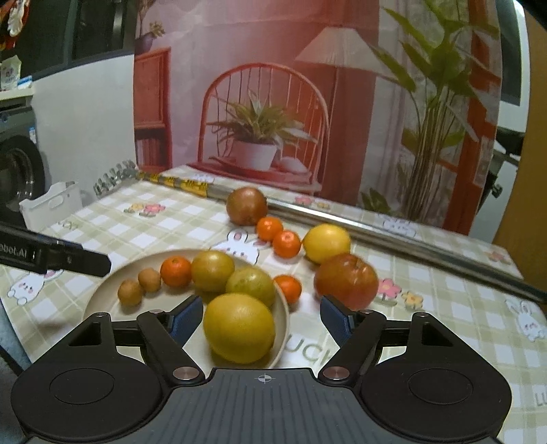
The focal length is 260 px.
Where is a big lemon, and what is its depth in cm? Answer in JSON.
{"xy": [239, 328], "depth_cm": 17.8}
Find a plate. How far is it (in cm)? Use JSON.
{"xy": [99, 301], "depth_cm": 22.2}
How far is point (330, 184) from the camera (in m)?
0.729
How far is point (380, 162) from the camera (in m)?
0.638
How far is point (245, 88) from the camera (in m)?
0.666
